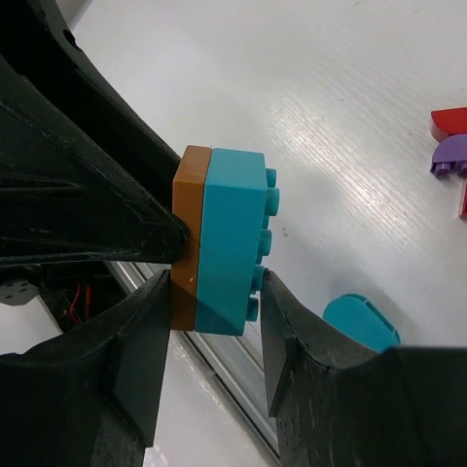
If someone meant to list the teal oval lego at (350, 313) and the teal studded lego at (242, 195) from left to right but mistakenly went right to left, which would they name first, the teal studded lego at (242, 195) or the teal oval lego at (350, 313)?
the teal oval lego

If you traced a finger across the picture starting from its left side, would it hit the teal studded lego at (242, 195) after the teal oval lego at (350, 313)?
no

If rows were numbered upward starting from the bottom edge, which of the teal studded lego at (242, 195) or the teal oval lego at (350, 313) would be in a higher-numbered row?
the teal studded lego

